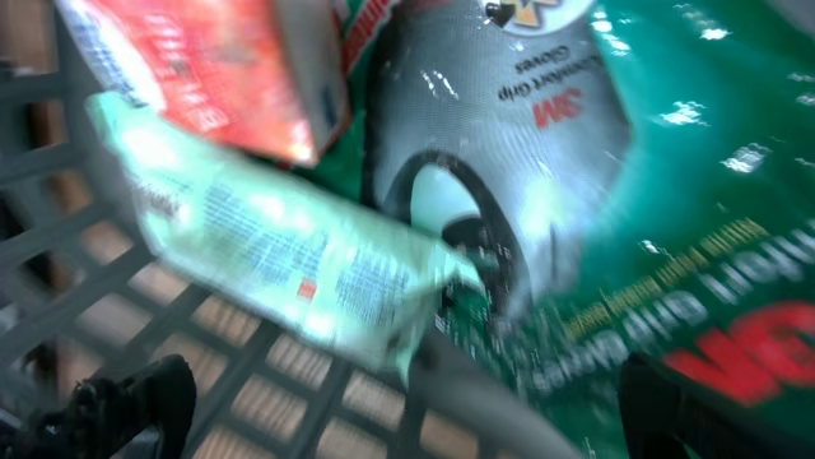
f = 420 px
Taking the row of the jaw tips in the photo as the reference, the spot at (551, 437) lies below it.
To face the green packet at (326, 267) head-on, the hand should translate 2.4 centimeters to the left and 0.6 centimeters up.
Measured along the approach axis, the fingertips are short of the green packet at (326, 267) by 3.8 centimeters.
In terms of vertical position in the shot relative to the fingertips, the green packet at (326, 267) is further up.
